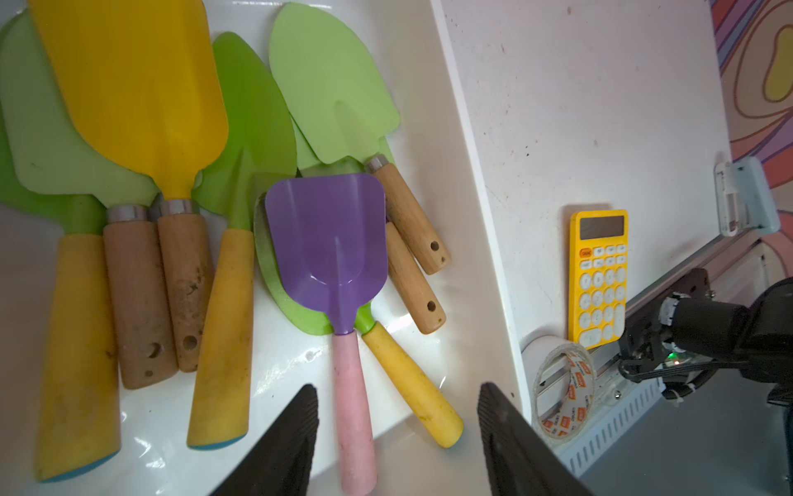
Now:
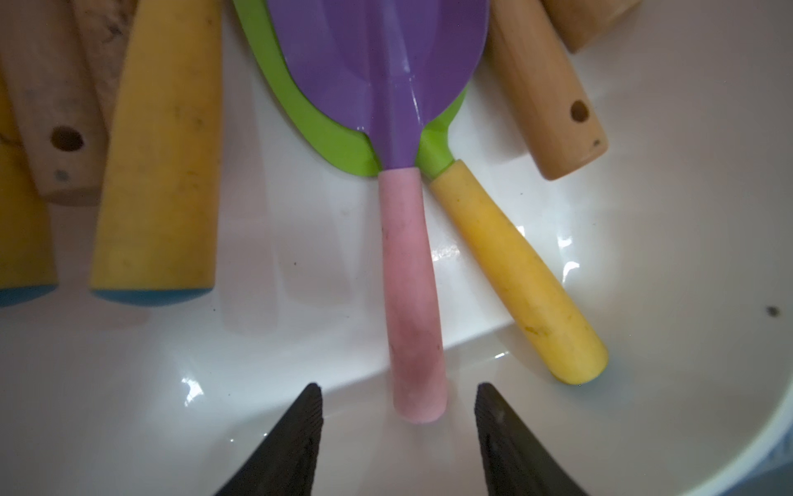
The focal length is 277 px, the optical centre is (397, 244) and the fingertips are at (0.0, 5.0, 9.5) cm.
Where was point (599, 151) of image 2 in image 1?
[442, 323]
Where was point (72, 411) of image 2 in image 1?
out of view
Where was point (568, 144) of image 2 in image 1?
[428, 321]
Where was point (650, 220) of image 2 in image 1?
[472, 349]
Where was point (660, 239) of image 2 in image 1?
[477, 359]
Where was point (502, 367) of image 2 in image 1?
[411, 443]
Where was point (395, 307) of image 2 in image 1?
[344, 418]
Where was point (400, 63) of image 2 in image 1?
[345, 280]
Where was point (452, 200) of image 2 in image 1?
[375, 347]
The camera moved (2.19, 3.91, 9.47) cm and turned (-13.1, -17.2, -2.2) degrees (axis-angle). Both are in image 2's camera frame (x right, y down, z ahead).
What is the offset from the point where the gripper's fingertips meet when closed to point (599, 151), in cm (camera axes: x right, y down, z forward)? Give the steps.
Same point in image 1: (442, 323)
Lens distortion: small, but non-square pixels can throw off triangulation
Depth ≈ 8.9 cm
Right of the camera ≈ 6.5 cm
Down from the camera ≈ -2.8 cm
From the fingertips = (right, down, depth) − fingertips = (6.5, -2.8, 8.9) − (0.0, 5.0, 9.5) = (6.5, -7.8, -0.6) cm
Between the fingers? no
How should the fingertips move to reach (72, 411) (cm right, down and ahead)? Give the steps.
Same point in image 1: out of view, so can't triangulate
Depth ≈ 10.1 cm
Right of the camera ≈ -11.9 cm
Down from the camera ≈ 5.7 cm
From the fingertips = (right, down, depth) − fingertips = (-11.9, 5.7, 10.1) − (0.0, 5.0, 9.5) = (-11.9, 0.7, 0.6) cm
Between the fingers? no
